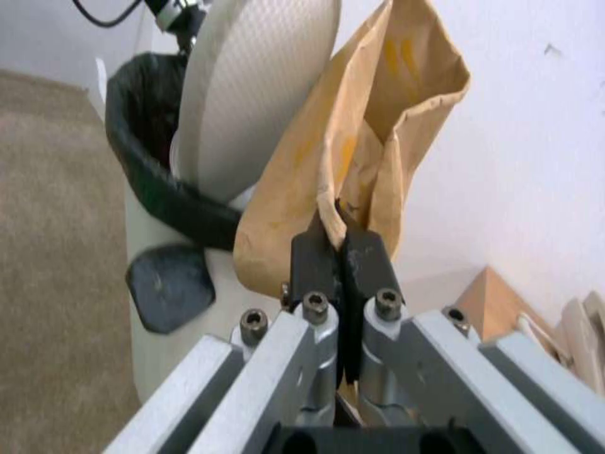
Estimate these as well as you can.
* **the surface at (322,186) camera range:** 5 inches
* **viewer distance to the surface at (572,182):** 19 inches
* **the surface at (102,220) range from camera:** 29 inches
